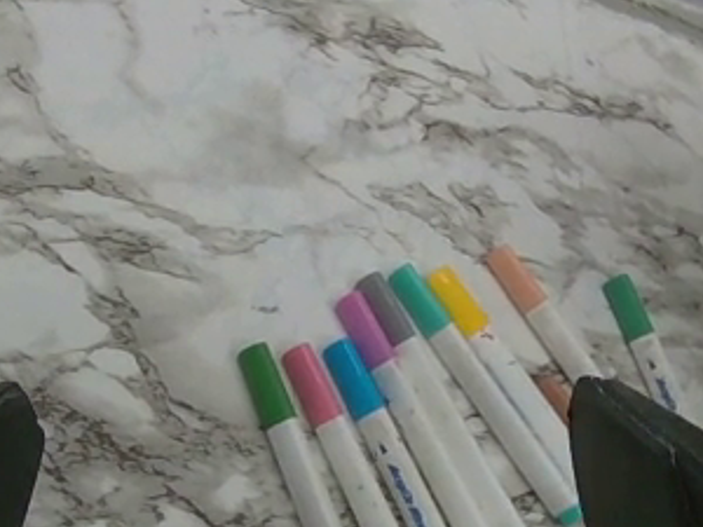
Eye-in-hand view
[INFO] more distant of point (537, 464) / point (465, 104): Point (465, 104)
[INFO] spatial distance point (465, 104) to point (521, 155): 3.7 centimetres
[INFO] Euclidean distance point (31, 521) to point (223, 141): 16.7 centimetres
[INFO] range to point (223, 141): 37.6 centimetres
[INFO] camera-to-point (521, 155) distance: 44.5 centimetres
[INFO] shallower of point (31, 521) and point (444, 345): Point (31, 521)
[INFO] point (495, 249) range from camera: 40.7 centimetres
